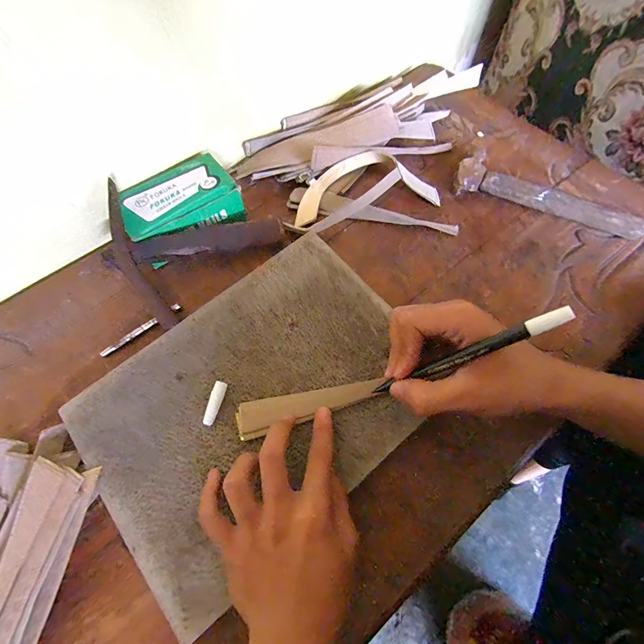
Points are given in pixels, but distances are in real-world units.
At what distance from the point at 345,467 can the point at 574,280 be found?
31.8 cm

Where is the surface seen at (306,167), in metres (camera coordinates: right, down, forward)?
(-0.019, -0.187, 0.410)

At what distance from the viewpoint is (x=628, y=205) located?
1.347 ft

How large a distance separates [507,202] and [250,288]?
32.5 centimetres

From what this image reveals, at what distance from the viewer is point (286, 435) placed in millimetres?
259

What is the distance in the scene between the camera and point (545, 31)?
1.514ft

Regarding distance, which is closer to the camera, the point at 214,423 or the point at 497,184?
the point at 214,423

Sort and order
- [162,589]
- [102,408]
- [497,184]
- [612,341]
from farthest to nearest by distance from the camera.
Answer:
1. [497,184]
2. [612,341]
3. [102,408]
4. [162,589]

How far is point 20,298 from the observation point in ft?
1.195

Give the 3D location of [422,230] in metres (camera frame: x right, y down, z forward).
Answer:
(0.117, -0.107, 0.395)

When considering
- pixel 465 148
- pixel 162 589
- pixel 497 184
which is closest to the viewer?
pixel 162 589

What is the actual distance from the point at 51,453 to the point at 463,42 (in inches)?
31.27

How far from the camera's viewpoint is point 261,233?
14.57 inches

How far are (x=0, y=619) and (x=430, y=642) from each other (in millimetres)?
611

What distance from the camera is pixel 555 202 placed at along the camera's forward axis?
1.287 ft

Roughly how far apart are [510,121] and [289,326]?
0.428 meters

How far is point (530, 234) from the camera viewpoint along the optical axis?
0.396 meters

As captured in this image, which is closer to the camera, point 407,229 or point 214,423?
point 214,423

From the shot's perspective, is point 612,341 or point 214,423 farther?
point 612,341

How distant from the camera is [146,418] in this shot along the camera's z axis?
11.59 inches

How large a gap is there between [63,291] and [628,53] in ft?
2.269

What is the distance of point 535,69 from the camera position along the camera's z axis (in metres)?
0.494

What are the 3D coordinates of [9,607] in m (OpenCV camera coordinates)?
(-0.214, 0.196, 0.233)
